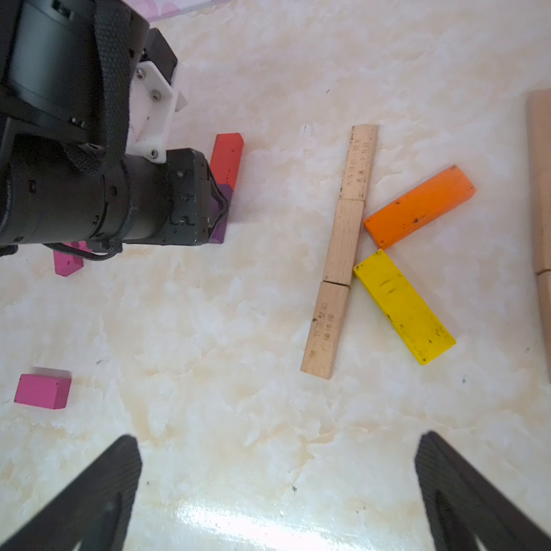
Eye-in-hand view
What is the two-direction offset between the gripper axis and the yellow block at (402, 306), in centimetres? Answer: Right by 10.4 centimetres; down by 4.4 centimetres
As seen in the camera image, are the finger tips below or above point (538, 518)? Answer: Above
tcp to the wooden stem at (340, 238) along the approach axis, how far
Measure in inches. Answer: About 8.0 inches
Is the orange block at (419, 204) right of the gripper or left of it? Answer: Right
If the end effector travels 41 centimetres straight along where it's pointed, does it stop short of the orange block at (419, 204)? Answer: No
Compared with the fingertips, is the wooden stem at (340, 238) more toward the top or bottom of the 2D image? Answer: Top
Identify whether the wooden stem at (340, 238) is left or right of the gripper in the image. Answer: Right
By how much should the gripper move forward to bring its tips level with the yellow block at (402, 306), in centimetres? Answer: About 15.3 centimetres
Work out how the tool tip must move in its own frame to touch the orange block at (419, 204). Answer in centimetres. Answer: Right by 12.6 centimetres; up by 2.0 centimetres; forward by 20.5 centimetres
